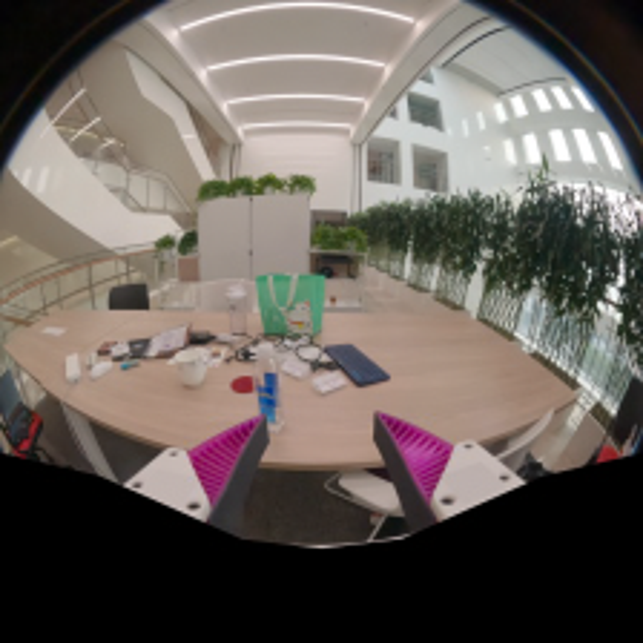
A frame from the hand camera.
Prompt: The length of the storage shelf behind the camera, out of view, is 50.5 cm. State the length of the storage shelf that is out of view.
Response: The storage shelf is 50.5 cm long.

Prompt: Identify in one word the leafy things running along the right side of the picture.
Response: Plants

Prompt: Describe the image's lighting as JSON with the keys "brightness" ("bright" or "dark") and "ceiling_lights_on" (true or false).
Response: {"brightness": "bright", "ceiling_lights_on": true}

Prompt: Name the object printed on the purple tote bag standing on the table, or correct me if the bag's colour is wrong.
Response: The tote bag is green, not purple.

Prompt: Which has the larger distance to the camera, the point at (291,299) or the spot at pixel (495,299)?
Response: the spot at pixel (495,299)

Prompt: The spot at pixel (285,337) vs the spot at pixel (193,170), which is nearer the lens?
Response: the spot at pixel (285,337)

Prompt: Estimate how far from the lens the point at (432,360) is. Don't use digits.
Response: eighty-nine centimetres

